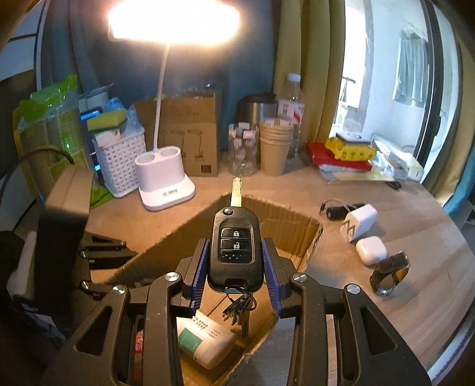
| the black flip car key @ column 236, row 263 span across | 31 millimetres |
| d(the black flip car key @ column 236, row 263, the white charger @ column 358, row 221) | 212 millimetres |
